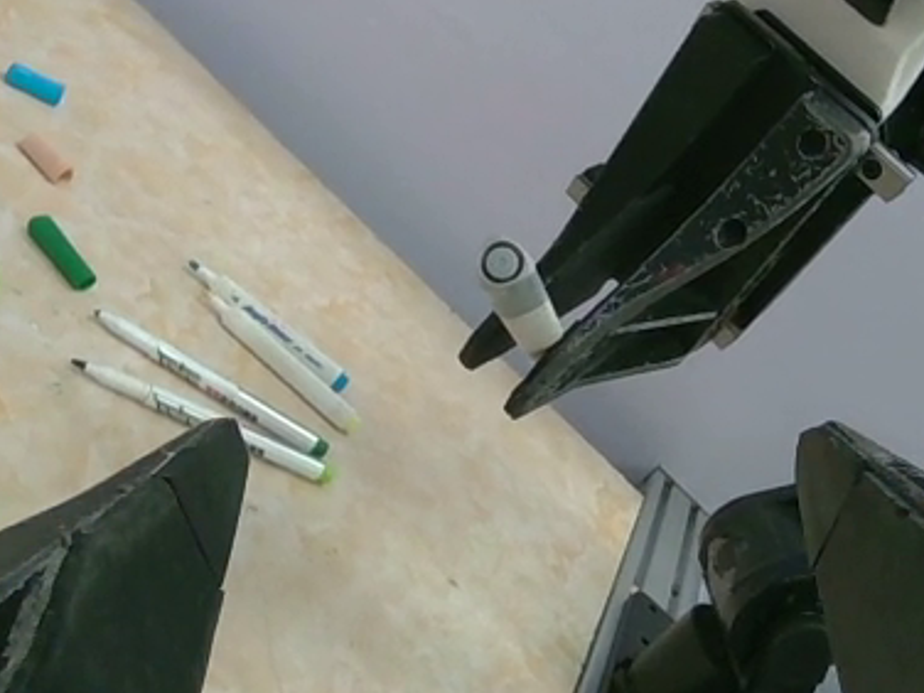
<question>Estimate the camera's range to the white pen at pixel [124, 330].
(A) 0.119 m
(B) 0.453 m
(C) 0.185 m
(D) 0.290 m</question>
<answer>(B) 0.453 m</answer>
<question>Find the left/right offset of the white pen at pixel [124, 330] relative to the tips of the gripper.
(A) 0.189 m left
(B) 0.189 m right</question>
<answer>(A) 0.189 m left</answer>
